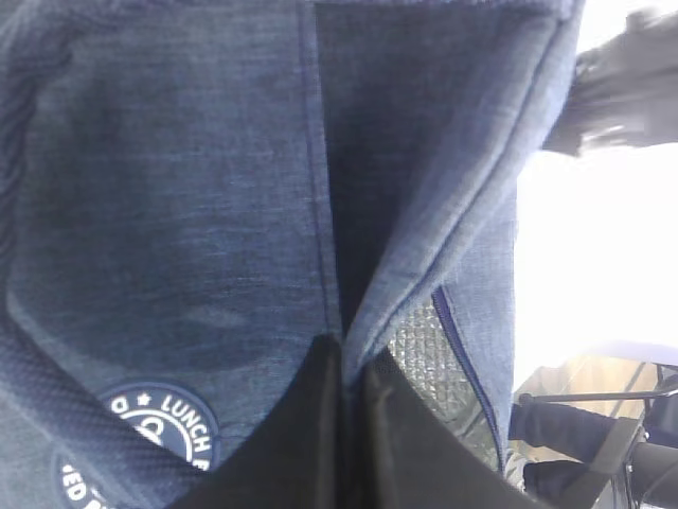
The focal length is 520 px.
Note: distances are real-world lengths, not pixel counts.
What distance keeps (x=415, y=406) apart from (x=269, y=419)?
0.95 inches

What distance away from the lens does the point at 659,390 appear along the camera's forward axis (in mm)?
1753

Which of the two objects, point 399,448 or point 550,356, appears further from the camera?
point 550,356

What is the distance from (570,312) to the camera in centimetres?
57.9

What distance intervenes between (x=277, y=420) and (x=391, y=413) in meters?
0.018

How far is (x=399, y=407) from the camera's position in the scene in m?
0.086

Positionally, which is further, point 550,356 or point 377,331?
point 550,356

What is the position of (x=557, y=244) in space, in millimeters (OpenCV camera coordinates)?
(231, 8, 555)

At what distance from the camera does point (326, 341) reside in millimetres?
112

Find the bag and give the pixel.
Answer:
(160, 212)

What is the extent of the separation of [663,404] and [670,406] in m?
0.020

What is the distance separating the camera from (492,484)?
6.5cm

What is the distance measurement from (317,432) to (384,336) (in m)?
0.027

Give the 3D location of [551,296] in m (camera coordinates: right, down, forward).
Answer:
(0.222, 0.062, 0.549)

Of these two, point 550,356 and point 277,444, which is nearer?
point 277,444

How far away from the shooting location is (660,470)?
62.9 centimetres

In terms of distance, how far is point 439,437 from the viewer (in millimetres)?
78

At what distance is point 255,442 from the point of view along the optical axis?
0.076 m
